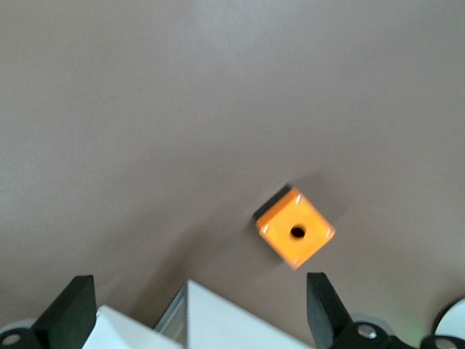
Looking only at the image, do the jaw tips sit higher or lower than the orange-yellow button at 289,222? The jaw tips are lower in the image.
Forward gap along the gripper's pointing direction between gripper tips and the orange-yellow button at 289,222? Still 12.0 inches.
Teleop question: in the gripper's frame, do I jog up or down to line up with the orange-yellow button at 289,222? You'd move down.
